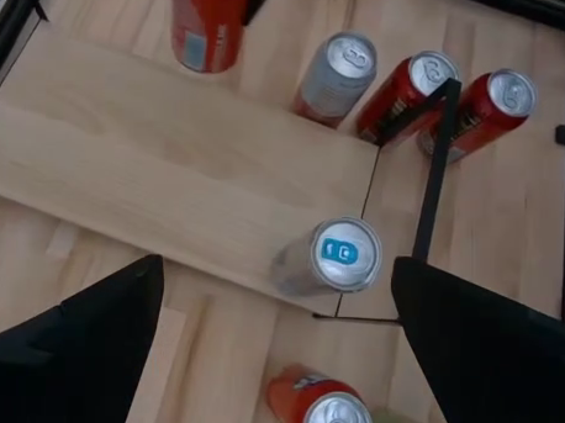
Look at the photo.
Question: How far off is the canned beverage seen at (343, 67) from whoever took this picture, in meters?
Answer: 0.387

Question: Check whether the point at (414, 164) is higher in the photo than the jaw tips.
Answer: Yes

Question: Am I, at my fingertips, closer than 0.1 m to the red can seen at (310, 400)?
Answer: No

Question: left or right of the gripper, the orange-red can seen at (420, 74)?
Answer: right

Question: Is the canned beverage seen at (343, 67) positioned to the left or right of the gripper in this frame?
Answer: right

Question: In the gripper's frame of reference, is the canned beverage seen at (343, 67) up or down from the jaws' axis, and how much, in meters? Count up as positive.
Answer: 0.051

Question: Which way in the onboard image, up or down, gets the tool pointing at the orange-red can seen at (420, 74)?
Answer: up

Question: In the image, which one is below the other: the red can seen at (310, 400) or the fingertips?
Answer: The red can seen at (310, 400)

